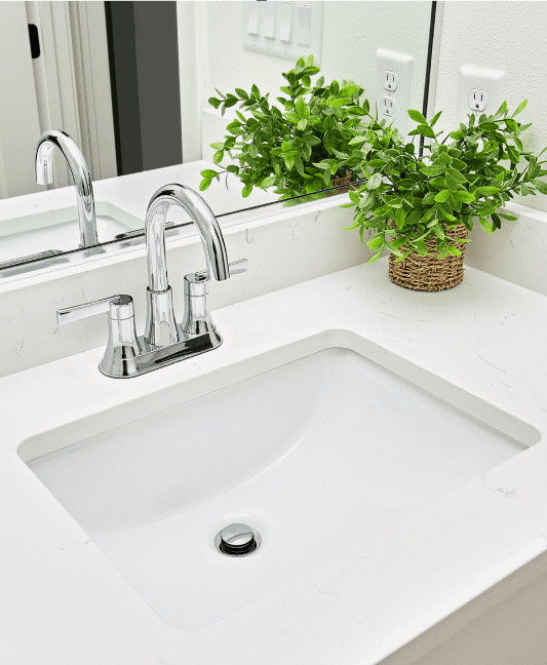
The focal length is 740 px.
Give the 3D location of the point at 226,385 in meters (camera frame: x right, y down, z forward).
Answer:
(-0.06, 0.07, 0.99)

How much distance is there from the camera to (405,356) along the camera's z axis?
1.00 meters

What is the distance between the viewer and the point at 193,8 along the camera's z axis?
3.32 ft

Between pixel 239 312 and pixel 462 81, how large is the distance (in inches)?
21.1

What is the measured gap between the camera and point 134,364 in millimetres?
950

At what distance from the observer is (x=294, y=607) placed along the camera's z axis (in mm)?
622

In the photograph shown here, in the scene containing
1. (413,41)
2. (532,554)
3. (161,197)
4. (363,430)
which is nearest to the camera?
(532,554)

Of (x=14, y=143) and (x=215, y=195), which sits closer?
(x=14, y=143)

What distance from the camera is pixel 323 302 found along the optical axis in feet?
3.76

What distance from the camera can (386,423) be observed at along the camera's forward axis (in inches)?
40.0

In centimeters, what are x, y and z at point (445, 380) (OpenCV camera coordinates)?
(22, 6, 95)

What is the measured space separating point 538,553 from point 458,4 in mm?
895

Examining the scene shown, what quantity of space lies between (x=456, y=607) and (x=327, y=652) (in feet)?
0.39

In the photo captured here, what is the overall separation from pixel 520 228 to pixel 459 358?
0.30 m

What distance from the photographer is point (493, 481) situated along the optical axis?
77cm

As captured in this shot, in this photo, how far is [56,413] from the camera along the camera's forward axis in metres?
0.88

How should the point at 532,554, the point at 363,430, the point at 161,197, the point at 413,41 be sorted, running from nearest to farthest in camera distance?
the point at 532,554 → the point at 161,197 → the point at 363,430 → the point at 413,41

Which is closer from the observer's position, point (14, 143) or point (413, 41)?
point (14, 143)

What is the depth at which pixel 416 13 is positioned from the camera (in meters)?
1.21

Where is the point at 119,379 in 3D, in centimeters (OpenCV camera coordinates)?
(-20, 6, 95)

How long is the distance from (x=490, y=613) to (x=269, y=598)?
0.22 m

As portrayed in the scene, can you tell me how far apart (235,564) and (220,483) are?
0.14 meters

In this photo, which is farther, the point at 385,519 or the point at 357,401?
the point at 357,401
